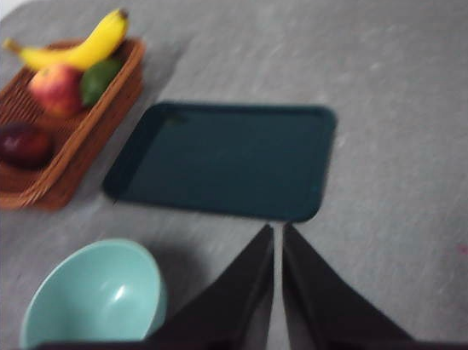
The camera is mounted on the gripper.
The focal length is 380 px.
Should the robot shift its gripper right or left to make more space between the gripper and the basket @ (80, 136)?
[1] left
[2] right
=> 2
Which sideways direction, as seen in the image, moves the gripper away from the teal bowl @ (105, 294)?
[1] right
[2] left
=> 1
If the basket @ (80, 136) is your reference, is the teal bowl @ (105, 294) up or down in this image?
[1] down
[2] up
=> 1
